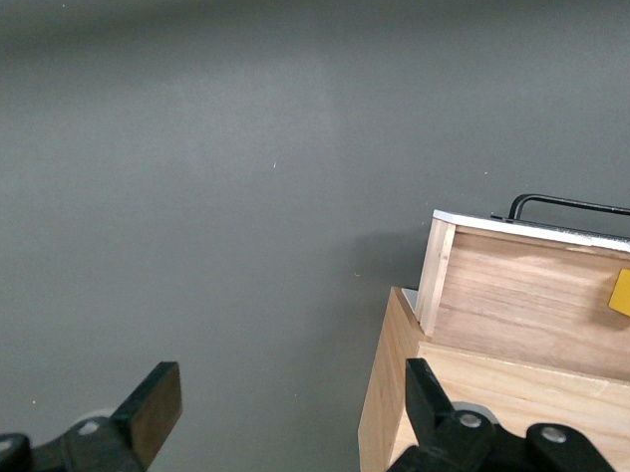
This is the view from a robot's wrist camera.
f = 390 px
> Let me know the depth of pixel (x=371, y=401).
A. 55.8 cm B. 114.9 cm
A.
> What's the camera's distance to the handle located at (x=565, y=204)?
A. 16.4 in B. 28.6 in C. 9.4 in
A.
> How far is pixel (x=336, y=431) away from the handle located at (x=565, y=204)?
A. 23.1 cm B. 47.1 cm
B.
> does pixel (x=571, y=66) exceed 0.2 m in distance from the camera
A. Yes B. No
A.
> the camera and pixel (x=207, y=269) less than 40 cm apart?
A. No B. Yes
A.
